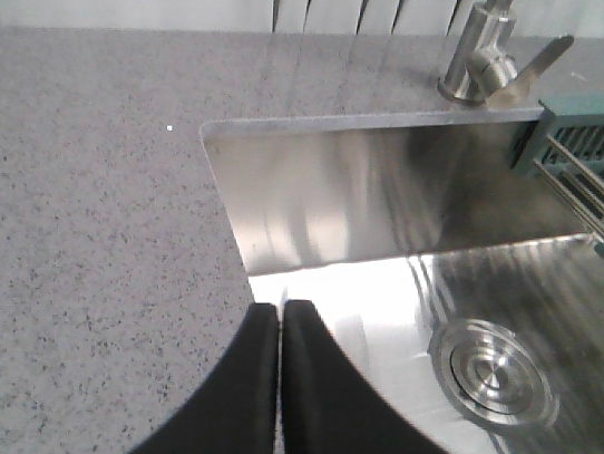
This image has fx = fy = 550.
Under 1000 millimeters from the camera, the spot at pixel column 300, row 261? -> Yes
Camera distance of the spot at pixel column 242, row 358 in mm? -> Approx. 91 millimeters
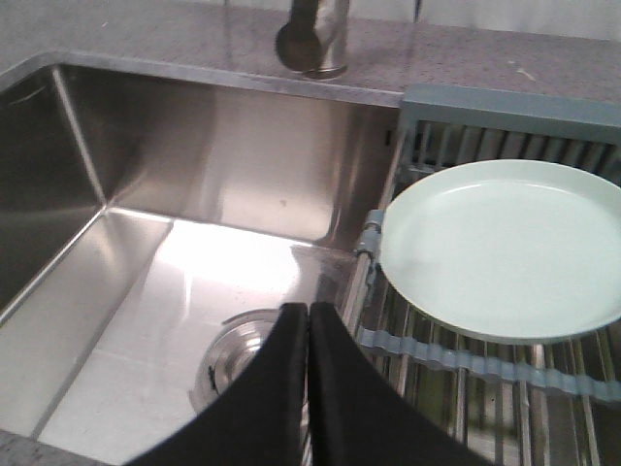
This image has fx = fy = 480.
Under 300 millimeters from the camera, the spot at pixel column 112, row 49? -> No
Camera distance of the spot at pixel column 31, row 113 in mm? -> Approx. 511 millimeters
